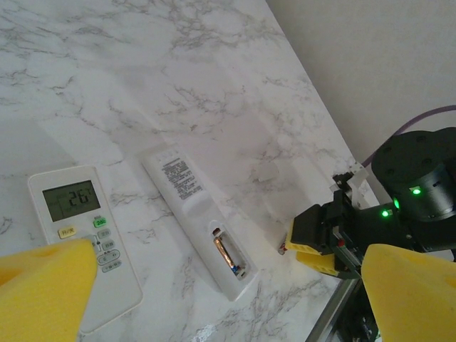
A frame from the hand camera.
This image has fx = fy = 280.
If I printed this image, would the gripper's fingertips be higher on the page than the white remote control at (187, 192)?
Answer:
no
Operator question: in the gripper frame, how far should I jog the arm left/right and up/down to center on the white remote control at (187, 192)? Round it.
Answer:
left by 2 inches, then down by 4 inches
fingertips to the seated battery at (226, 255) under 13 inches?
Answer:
yes
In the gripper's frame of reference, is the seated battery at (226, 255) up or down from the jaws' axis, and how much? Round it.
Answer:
down by 6 inches
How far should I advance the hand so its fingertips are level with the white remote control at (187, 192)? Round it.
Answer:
7 inches
